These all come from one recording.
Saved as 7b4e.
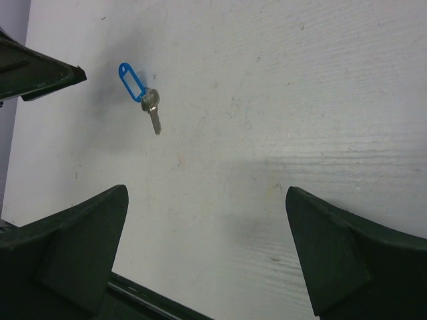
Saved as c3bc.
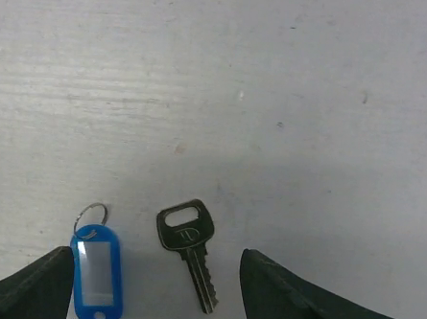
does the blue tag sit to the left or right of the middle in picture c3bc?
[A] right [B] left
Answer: B
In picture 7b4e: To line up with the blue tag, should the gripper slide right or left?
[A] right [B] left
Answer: B
